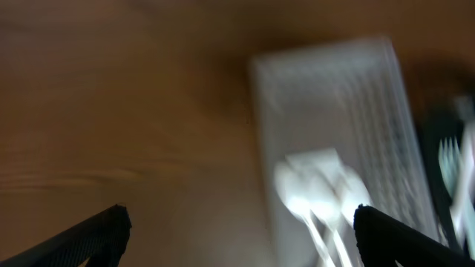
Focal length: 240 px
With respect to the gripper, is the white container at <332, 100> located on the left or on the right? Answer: Right for the white container at <332, 100>.
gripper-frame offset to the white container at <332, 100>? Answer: It's 11.6 centimetres to the right, 2.3 centimetres down and 21.9 centimetres forward.
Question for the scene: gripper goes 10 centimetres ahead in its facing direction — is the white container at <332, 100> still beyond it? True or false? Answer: True.
